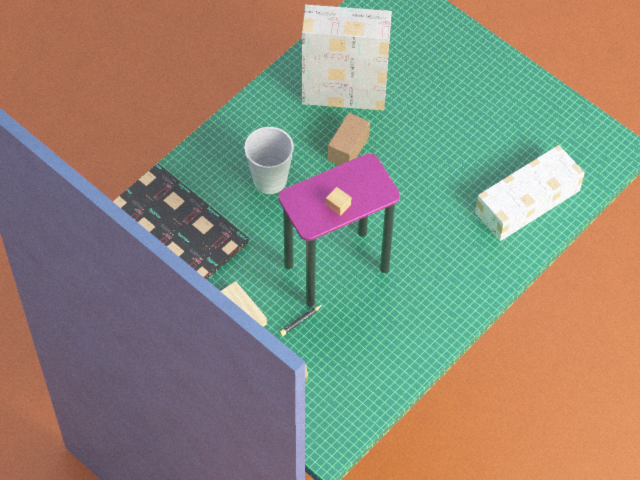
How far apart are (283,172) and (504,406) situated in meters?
0.97

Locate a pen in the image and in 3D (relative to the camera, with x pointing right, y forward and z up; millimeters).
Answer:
(299, 321), at (-36, 3014, -144)

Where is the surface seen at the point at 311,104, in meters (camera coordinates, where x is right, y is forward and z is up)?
(-0.016, 3.257, 0.259)

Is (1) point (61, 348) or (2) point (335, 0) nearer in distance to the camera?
(1) point (61, 348)

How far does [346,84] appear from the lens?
10.466 ft

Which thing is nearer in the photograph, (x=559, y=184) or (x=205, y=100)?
(x=559, y=184)

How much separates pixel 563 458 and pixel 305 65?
1.13 m

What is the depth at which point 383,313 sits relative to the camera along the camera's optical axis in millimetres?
3034

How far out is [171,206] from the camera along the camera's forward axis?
3.12m

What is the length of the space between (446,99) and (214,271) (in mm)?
578

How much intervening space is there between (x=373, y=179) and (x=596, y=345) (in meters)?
1.16

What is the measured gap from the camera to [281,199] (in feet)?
9.39

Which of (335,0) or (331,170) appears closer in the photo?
(331,170)

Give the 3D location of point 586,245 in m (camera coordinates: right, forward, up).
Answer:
(0.623, 3.989, -0.013)

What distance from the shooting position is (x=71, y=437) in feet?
11.83

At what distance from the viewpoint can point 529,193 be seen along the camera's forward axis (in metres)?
3.09

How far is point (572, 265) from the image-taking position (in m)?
3.96

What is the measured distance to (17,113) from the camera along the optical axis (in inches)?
163.88

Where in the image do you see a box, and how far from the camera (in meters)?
(345, 56), 3.115 meters
